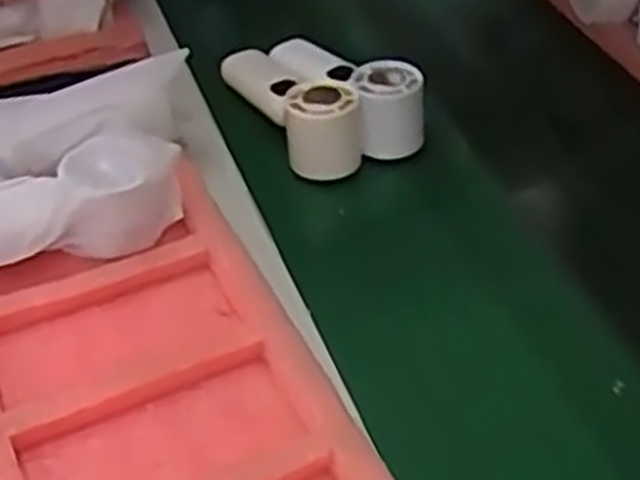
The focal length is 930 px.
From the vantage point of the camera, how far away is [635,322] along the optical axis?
0.633m

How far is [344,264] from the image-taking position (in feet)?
2.209

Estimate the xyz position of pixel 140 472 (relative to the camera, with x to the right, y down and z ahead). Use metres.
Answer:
(-0.091, 0.118, 0.485)

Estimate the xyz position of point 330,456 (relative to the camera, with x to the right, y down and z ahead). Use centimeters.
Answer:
(0.6, 10.8, 47.2)

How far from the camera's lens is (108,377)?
1.675 feet

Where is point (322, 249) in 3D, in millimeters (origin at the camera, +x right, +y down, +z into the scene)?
(2, 7, 679)

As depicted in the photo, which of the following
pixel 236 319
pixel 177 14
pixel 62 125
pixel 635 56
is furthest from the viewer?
pixel 177 14

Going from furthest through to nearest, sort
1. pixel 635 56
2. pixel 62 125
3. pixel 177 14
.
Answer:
pixel 177 14, pixel 635 56, pixel 62 125

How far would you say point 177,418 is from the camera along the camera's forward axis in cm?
50.5

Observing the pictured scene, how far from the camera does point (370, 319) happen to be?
65.7cm

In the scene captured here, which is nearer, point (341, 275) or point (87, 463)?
point (87, 463)

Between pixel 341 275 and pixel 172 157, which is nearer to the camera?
pixel 172 157

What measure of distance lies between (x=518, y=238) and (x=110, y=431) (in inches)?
12.68

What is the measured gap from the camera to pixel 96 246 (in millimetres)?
581

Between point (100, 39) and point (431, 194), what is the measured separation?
30.7 cm

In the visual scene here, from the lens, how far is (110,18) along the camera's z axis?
78.7 cm

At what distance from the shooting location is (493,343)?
2.103 feet

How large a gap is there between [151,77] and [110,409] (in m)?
0.237

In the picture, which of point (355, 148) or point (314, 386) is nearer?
point (314, 386)

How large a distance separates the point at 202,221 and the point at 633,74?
419mm

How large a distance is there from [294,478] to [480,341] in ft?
0.719

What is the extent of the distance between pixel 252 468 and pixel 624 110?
19.24 inches

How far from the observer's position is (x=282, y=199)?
0.702m
